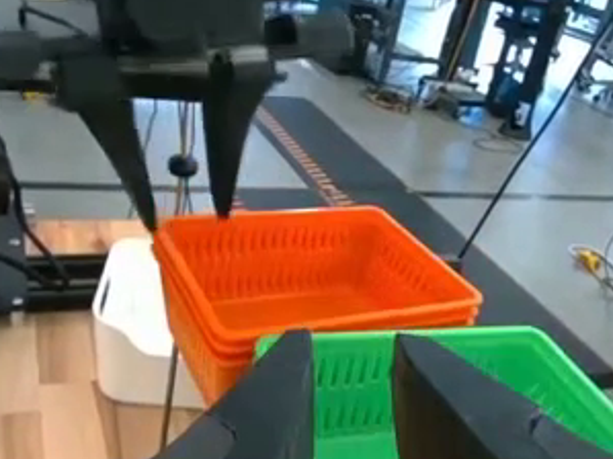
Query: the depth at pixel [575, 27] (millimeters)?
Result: 4986
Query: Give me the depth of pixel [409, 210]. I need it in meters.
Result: 2.980
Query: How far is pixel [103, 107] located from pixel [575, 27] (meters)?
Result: 5.333
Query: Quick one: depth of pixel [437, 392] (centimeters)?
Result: 8.4
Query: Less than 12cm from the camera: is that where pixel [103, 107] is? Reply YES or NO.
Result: NO
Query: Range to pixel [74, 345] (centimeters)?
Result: 58.8
